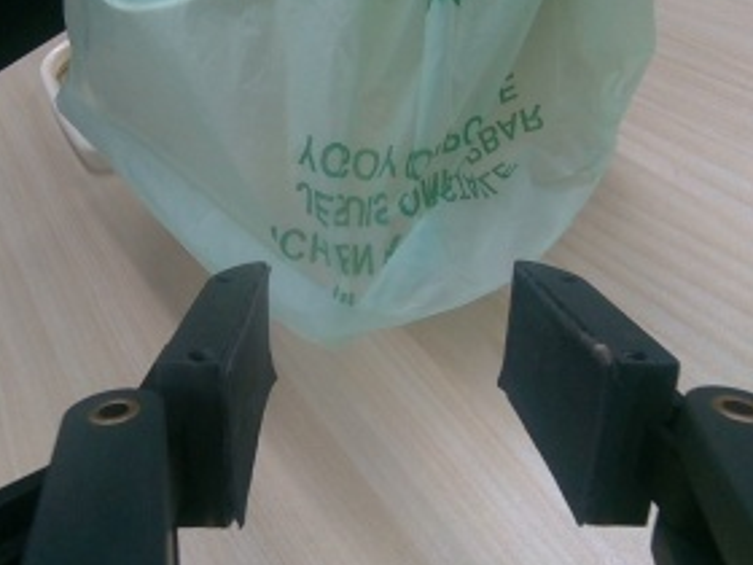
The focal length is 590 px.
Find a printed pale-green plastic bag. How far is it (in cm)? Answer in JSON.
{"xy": [345, 98], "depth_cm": 14.1}
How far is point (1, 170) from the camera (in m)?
0.380
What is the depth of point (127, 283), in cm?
29.2
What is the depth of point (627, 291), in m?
0.218
